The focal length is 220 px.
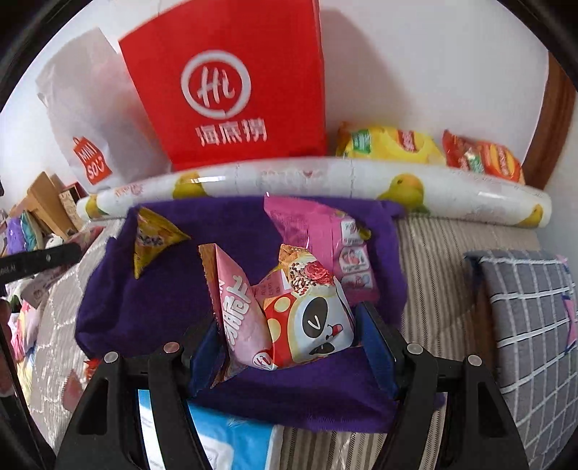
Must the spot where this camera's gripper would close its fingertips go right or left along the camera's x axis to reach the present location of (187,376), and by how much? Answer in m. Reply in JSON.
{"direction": "left", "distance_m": 0.038}

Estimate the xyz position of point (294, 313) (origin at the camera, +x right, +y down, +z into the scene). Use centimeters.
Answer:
(0.0, 2.8, 8.7)

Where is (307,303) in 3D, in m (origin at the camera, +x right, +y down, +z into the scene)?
(0.006, 0.024, 0.089)

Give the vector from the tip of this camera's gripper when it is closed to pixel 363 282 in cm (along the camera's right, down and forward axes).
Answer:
(5.4, -0.7, 4.1)

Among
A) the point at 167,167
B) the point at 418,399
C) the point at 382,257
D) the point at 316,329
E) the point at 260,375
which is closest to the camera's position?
the point at 418,399

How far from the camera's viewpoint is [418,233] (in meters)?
0.232

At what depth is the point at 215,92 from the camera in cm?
18.8

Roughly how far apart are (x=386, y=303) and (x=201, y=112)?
0.277 metres

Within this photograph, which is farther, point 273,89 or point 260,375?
point 273,89

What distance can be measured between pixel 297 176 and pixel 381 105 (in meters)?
0.210

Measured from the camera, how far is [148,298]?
210 millimetres

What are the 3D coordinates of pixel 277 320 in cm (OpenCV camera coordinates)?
(-0.7, 3.1, 8.7)

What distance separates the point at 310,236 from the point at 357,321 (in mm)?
79

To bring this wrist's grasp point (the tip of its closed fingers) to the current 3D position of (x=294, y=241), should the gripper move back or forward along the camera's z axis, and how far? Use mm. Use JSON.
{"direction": "forward", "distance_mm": 42}

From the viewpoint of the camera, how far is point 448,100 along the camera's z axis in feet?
0.778

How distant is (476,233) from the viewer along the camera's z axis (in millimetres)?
221

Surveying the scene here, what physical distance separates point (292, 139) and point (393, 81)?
0.198 m

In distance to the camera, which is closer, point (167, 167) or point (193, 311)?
point (193, 311)

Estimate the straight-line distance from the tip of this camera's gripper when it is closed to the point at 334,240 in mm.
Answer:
60

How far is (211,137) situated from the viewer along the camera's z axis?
0.793ft

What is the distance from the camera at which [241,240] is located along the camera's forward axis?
0.791ft

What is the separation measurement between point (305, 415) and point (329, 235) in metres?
0.129

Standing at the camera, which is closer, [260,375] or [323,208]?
[260,375]

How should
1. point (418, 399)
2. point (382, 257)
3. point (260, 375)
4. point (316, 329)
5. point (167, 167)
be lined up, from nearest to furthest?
1. point (418, 399)
2. point (316, 329)
3. point (260, 375)
4. point (382, 257)
5. point (167, 167)

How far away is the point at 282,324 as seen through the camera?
0.086m

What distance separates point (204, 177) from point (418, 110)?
0.338 meters

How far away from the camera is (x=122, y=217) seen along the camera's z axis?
29.7 centimetres
